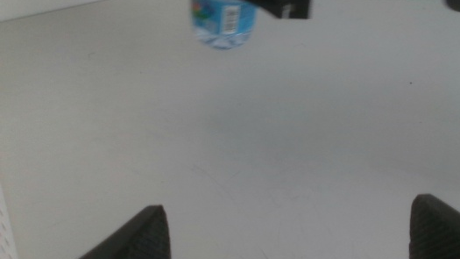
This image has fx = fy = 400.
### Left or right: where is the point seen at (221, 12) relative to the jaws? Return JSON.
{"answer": "left"}

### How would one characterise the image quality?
Somewhat blurry and dimly lit.

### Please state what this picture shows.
The picture shows a plain, pale grey surface with part of a light blue object bearing a barcode at the top and dark shapes at the edges.

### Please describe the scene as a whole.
A largely empty, pale grey surface fills most of the view. At the top, a light blue object with a barcode label is partly visible beside a dark item. Dark shapes, which may be parts of a gripper, intrude at the two lower corners, and a white edge with small dots or holes appears at the lower left.

